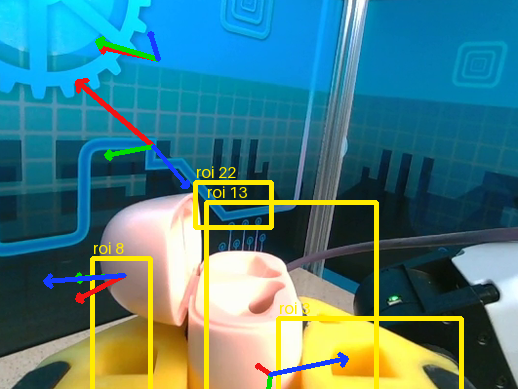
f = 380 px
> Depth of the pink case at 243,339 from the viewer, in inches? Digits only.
2.3
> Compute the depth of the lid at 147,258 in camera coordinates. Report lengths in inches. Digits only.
2.6
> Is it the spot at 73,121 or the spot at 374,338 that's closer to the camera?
spot at 374,338
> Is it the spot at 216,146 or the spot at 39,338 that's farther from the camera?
spot at 216,146
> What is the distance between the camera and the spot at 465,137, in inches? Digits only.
27.2
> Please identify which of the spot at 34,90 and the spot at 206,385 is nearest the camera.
spot at 206,385
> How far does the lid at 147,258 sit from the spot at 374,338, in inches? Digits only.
1.7
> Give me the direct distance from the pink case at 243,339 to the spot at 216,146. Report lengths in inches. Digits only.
24.6
